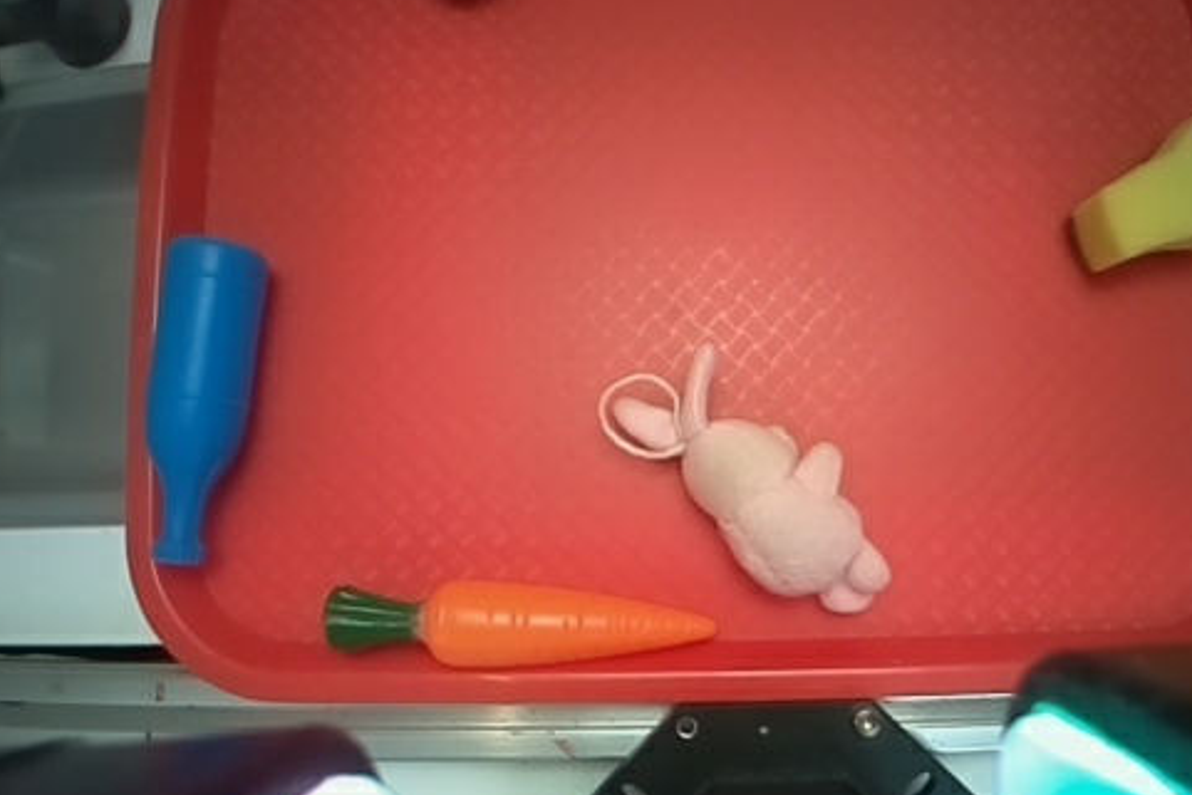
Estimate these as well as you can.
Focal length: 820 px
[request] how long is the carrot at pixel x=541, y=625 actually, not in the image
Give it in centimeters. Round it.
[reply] 13 centimeters
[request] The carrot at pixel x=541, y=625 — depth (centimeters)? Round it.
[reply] 26 centimeters
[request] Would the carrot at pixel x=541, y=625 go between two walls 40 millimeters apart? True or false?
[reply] true
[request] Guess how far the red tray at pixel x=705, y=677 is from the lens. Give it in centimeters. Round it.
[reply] 27 centimeters
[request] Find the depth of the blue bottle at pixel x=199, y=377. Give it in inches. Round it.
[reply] 10 inches
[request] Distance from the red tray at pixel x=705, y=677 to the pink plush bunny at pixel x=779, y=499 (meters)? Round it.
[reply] 0.06 meters
